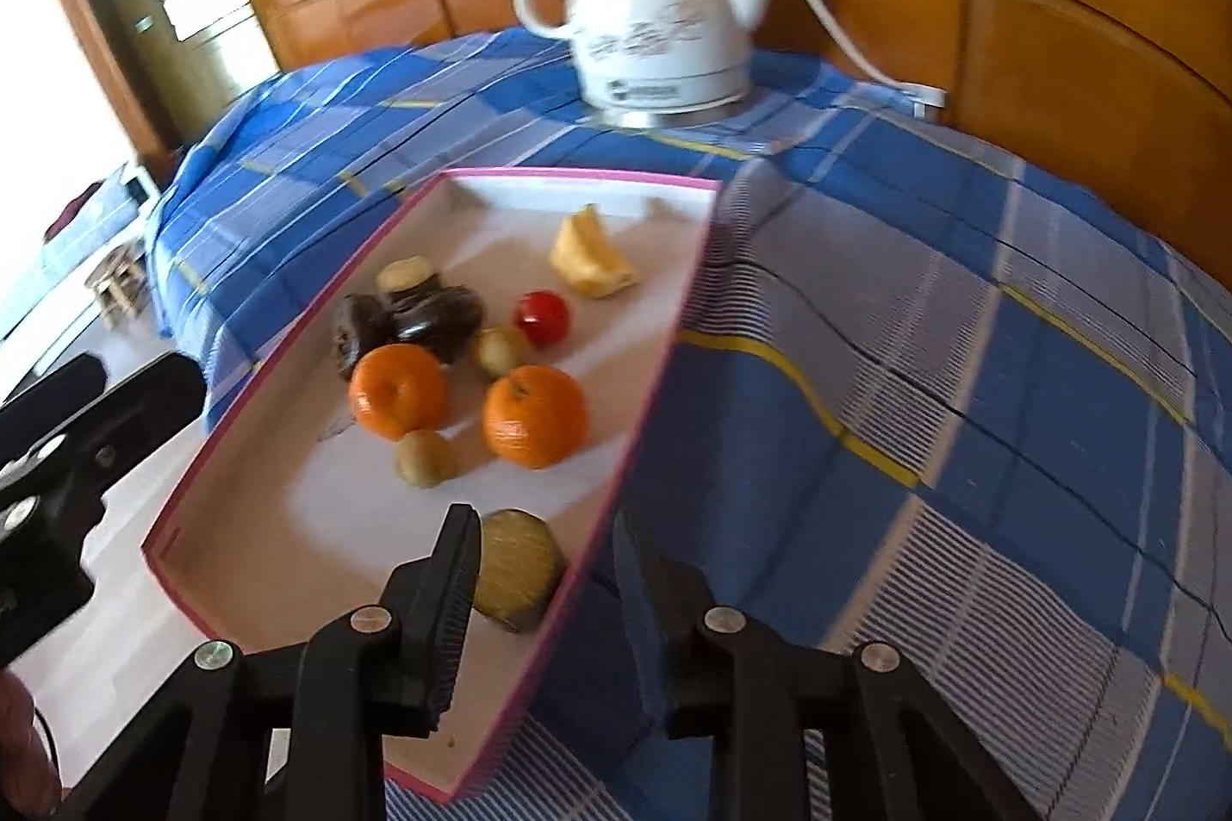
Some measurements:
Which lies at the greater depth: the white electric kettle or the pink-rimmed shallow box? the white electric kettle
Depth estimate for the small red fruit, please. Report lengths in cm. 23.7 centimeters
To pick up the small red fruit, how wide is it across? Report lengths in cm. 2.7 centimeters
